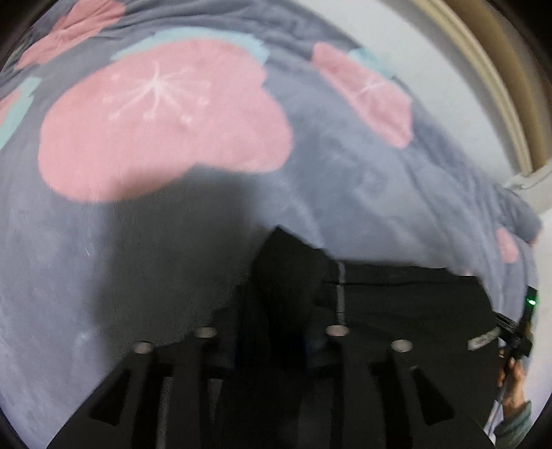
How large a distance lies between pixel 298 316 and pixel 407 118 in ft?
1.255

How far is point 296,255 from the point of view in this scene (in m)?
0.128

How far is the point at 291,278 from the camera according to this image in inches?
4.72

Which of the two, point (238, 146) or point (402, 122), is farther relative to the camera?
point (402, 122)

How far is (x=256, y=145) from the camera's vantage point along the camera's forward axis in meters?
0.156

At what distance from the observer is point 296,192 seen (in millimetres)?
158

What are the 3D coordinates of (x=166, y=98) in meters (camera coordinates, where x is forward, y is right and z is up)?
(0.137, -0.090, 0.114)

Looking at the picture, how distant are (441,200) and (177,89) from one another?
0.407 meters

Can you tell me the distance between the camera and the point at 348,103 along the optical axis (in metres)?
0.237

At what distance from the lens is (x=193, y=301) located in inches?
4.19

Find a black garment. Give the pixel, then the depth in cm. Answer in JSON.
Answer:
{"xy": [396, 304], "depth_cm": 14.8}

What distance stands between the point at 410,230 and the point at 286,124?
179 mm

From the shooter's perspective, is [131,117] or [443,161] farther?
[443,161]

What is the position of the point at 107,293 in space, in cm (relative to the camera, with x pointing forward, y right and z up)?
(8.9, -9.2, -3.3)

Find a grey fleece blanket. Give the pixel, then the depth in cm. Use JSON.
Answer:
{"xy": [172, 241], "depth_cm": 11.2}

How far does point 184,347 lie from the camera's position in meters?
0.072

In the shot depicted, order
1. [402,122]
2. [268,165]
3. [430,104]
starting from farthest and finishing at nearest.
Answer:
[430,104] > [402,122] > [268,165]

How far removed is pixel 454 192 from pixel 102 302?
0.539 meters

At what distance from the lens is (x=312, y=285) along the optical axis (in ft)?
0.385

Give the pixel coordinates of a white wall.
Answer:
(431, 51)
